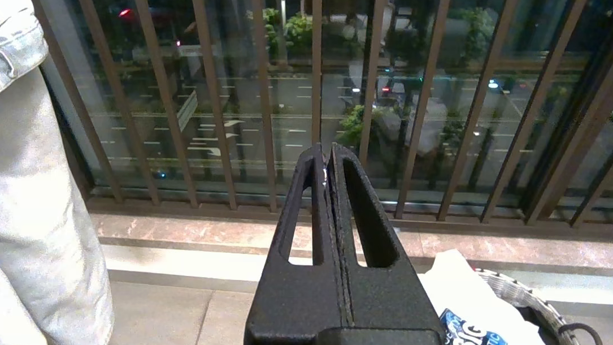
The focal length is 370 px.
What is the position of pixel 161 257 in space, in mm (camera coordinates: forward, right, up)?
(1286, -516, -299)

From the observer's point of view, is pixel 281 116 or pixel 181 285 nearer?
pixel 281 116

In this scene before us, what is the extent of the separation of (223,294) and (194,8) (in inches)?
36.93

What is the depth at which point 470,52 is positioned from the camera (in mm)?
819

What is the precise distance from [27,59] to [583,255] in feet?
4.455

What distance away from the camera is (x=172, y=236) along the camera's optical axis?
1.157 m

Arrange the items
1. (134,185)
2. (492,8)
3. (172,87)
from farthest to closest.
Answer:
(134,185), (172,87), (492,8)

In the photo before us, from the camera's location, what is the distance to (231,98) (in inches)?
36.97

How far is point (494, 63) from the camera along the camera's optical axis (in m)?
0.828

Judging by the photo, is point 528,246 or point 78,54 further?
point 528,246

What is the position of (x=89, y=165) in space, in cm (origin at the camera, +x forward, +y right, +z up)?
(120.1, -72.7, 2.2)

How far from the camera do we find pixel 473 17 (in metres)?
0.768

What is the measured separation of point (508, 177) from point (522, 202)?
151mm

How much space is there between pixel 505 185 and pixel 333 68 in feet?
2.030

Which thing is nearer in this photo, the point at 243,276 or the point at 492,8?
the point at 492,8

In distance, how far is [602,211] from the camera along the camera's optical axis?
110.0cm

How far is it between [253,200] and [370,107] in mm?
491

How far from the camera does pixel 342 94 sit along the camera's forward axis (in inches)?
35.72

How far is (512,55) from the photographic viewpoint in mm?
819

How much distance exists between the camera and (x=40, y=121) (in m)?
0.532

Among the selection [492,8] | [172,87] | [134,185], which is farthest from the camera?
[134,185]

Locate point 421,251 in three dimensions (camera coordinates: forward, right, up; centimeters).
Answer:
(109.1, 33.5, -23.2)

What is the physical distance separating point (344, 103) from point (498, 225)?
2.017ft
